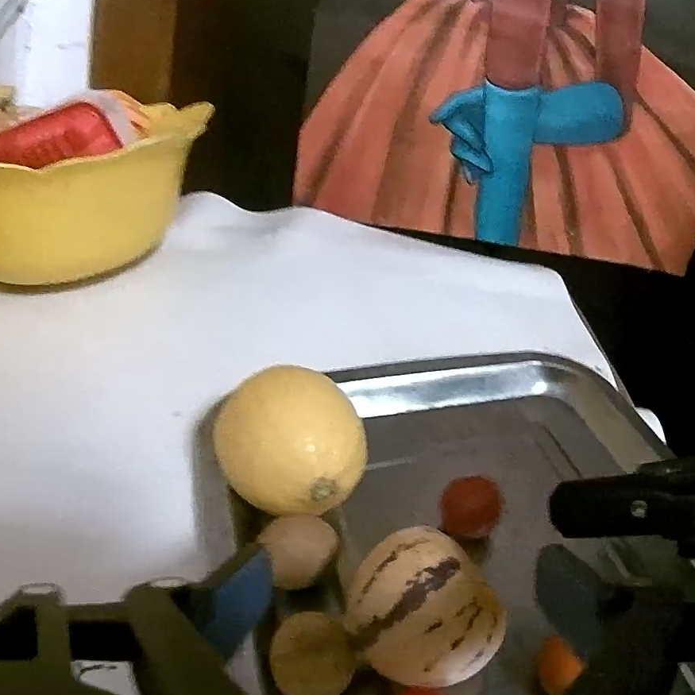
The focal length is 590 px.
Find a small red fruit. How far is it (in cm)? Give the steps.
Position in the image: (470, 504)
Edges: (468, 476), (474, 541)
Apparent size = sqrt((474 - 468)**2 + (541 - 476)**2) = 65 px
Real size ~ 2.5 cm
Distance = focal length * real size / apparent size = 590 * 2.5 / 65 = 22.7 cm
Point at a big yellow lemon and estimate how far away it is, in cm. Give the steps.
Position in the image: (291, 437)
Edges: (248, 378), (331, 511)
Apparent size = sqrt((331 - 248)**2 + (511 - 378)**2) = 157 px
Real size ~ 5.8 cm
Distance = focal length * real size / apparent size = 590 * 5.8 / 157 = 21.8 cm
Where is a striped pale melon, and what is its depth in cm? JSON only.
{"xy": [422, 611], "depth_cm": 15.4}
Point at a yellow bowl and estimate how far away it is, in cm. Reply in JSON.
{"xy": [69, 210], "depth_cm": 28.8}
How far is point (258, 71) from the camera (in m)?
0.605
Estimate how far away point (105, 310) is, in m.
0.328
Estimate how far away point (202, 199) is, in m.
0.473
